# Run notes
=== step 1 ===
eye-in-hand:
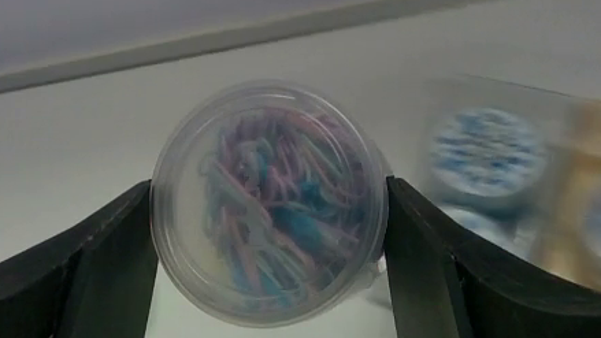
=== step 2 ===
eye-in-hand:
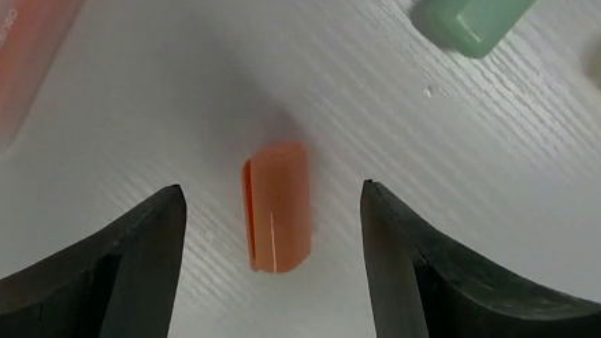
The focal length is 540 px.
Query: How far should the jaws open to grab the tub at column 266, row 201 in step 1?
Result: 5.8 centimeters
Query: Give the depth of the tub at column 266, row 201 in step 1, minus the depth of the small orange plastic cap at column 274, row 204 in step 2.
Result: -4.0 centimeters
